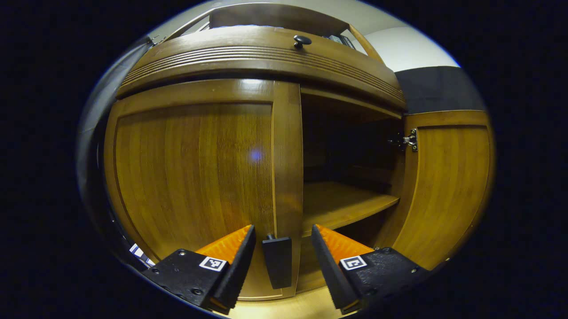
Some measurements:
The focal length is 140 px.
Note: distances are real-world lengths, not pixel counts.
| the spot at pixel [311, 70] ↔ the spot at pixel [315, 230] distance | 20 centimetres. |
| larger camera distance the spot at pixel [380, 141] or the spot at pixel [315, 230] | The spot at pixel [380, 141]. |
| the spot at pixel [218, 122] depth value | 12 centimetres. |
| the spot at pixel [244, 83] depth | 12 centimetres. |
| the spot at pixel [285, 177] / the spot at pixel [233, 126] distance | 8 centimetres. |
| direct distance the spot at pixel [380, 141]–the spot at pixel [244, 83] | 33 centimetres. |
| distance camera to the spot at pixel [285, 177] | 14 centimetres. |
